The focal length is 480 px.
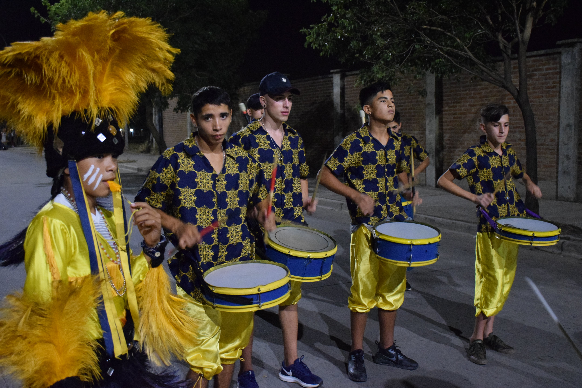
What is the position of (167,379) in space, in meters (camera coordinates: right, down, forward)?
(-0.53, 0.80, 2.09)

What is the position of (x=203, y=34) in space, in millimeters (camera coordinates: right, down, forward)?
(-3155, -5718, 17375)

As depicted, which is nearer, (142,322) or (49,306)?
(49,306)

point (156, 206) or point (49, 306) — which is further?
point (156, 206)

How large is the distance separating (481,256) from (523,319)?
121cm

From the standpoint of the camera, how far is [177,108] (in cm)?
1931

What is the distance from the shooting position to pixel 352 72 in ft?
51.3

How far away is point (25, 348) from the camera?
1.67 meters

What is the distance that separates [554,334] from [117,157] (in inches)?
165

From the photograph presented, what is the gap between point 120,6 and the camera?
15.6 meters

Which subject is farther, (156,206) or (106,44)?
(156,206)

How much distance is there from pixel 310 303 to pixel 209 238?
2.68 m

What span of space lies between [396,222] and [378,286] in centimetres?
53

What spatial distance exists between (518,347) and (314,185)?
10.3m

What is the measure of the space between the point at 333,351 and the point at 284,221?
4.21 feet

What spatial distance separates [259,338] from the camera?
4.45m

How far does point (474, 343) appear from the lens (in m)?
3.99

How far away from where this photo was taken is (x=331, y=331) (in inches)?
181

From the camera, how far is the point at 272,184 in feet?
12.1

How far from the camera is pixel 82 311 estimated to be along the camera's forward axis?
1784 millimetres

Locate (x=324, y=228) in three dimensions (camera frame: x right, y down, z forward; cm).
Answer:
(61, 63, 886)

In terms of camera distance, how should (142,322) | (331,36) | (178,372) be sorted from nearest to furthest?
(142,322) → (178,372) → (331,36)

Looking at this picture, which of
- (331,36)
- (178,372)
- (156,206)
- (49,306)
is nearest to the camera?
(49,306)
